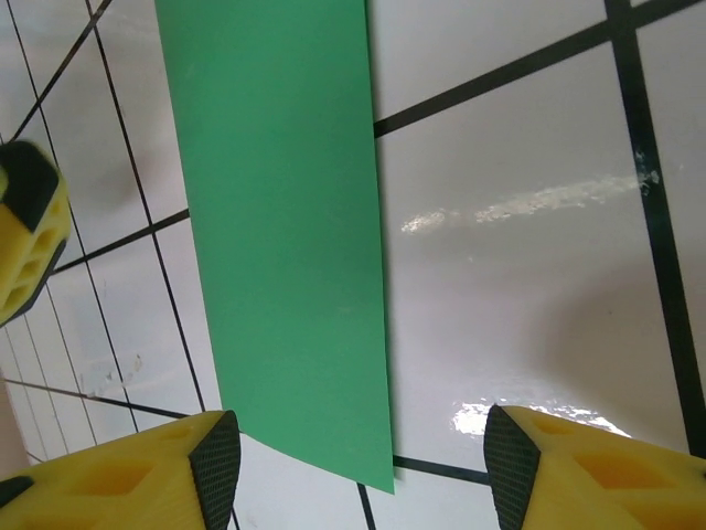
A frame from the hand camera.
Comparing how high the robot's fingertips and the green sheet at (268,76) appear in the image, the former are lower.
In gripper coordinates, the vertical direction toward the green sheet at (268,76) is up.
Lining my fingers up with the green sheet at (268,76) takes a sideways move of 2.9 cm to the left.
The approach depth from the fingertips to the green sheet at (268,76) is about 8.4 cm.
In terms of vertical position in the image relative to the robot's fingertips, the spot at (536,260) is further up.
